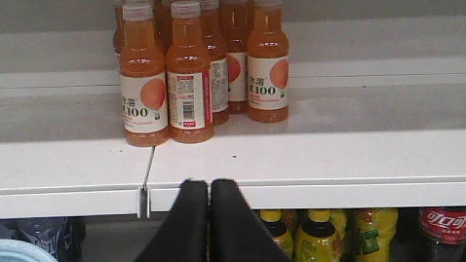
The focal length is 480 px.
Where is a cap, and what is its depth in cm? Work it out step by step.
Pixel: (182, 10)
Edges: (172, 9), (200, 9)
Size in pixels = 200 - 172 = 28 px
Real size ≈ 3.8 cm
Distance from the camera = focal length × real size / size in pixels = 480 × 3.8 / 28 = 65.1 cm
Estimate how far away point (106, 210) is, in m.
0.583
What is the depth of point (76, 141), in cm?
70.8
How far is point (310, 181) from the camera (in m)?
0.580
